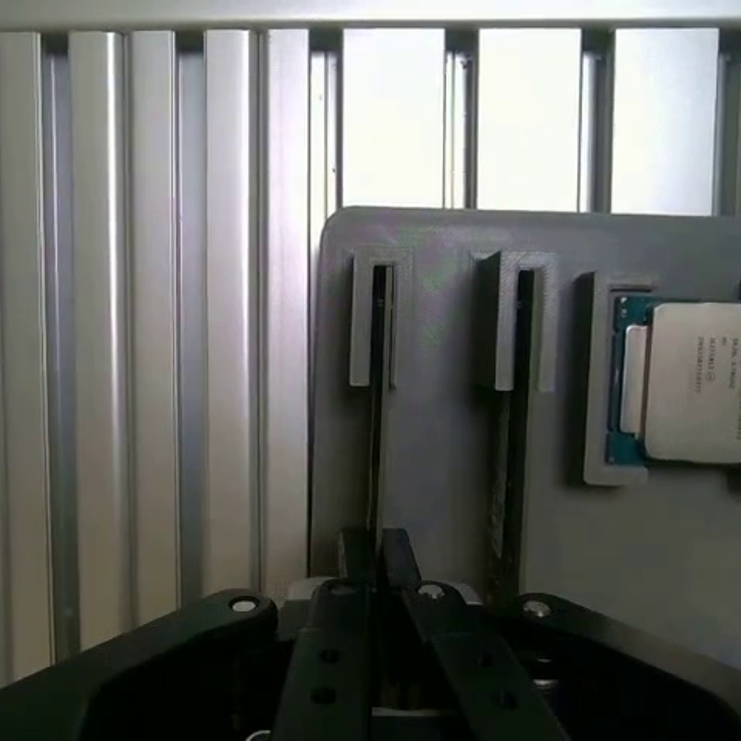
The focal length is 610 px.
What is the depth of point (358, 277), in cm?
15.6
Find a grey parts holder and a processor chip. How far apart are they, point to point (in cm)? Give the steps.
Grey parts holder: pixel (530, 317), depth ≈ 14.9 cm
Processor chip: pixel (718, 382), depth ≈ 15.8 cm
Gap across the image ≈ 5.5 cm
Depth gap = 15.8 - 14.9 = 0.9 cm
Total distance = sqrt(gap across the image^2 + depth gap^2) = sqrt(5.5^2 + 0.9^2) = 5.6 cm
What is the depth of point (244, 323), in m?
0.182
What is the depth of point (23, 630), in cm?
18.7
